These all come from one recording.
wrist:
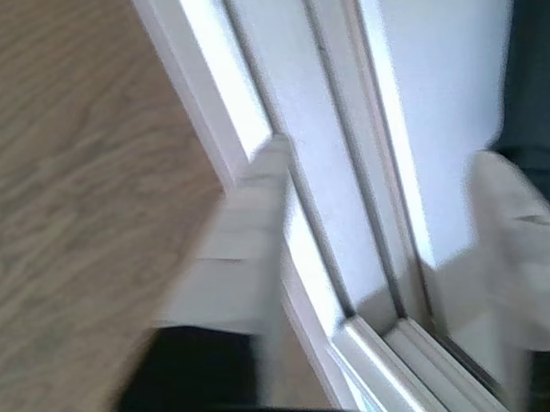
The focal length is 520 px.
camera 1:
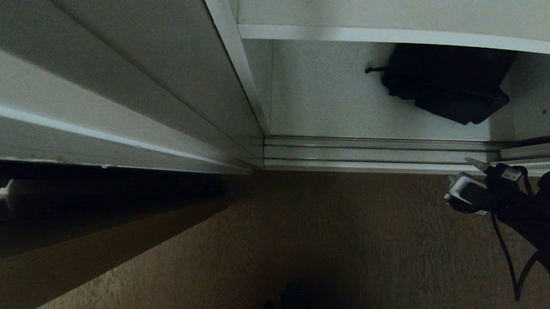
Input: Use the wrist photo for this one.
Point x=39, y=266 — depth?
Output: 32.9 centimetres.
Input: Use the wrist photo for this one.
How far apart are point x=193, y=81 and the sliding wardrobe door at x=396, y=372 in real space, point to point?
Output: 21.2 centimetres.
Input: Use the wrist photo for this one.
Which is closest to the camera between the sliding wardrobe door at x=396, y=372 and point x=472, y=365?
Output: The sliding wardrobe door at x=396, y=372.
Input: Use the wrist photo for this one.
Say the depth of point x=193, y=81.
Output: 28.0 centimetres.
